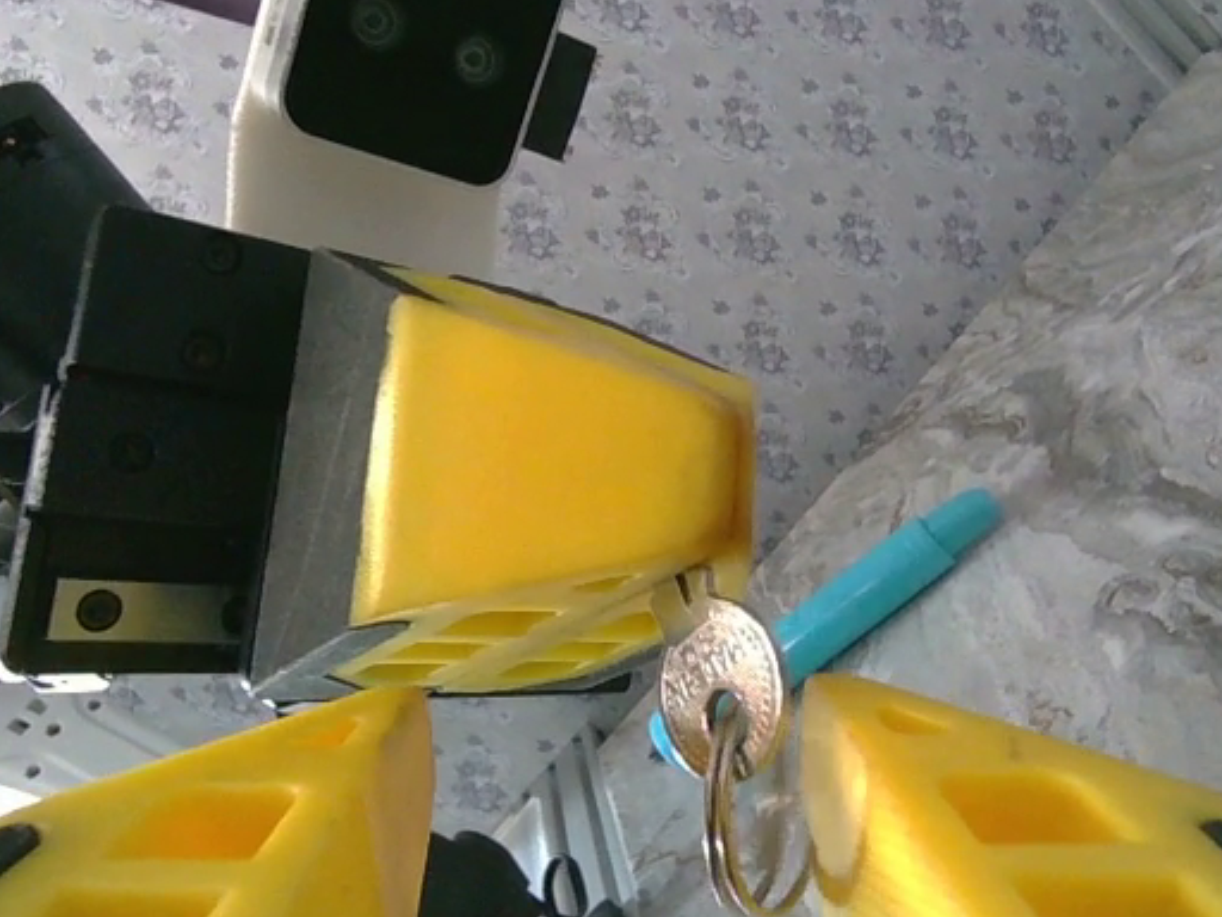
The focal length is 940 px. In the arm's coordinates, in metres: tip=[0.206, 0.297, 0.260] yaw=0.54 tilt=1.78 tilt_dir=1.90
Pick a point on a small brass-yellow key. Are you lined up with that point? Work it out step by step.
Small brass-yellow key: pixel (719, 681)
Going straight down, the gripper lands at: (618, 725)
Gap right in the picture ≈ 0.013 m
Gap up in the picture ≈ -0.008 m, after correcting for the viewing angle (in raw pixels, the point is above the landing spot)
Picture right, in the arm's axes = (cos(yaw), sin(yaw)) = (cos(0.54), sin(0.54)) = (0.858, 0.514)
Picture up, in the arm's axes = (-sin(yaw), cos(yaw)) = (-0.514, 0.858)
Move = gap right × picture right + gap up × picture up = 0.013 × (0.858, 0.514) + (-0.008) × (-0.514, 0.858) = (0.015, 0.000) m
Goal = tip + move = (0.206, 0.297) + (0.015, 0.000) = (0.221, 0.297) m
Distance to move = √(0.015² + 0.000²) = 0.015 m
Lined up (within 0.02 m)? 0.015 < 0.02, so yes
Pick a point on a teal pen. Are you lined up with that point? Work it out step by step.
Teal pen: pixel (872, 588)
Going straight down, the gripper lands at: (618, 725)
Gap right in the picture ≈ -0.005 m, after correcting for the viewing angle (in raw pixels, the point is right of the landing spot)
Gap up in the picture ≈ 0.379 m
Picture right, in the arm's axes = (cos(yaw), sin(yaw)) = (cos(0.54), sin(0.54)) = (0.858, 0.514)
Picture up, in the arm's axes = (-sin(yaw), cos(yaw)) = (-0.514, 0.858)
Move = gap right × picture right + gap up × picture up = -0.005 × (0.858, 0.514) + 0.379 × (-0.514, 0.858) = (-0.199, 0.323) m
Goal = tip + move = (0.206, 0.297) + (-0.199, 0.323) = (0.007, 0.620) m
Distance to move = √((-0.199)² + 0.323²) = 0.379 m
Lined up (within 0.02 m)? 0.379 ≥ 0.02, so no
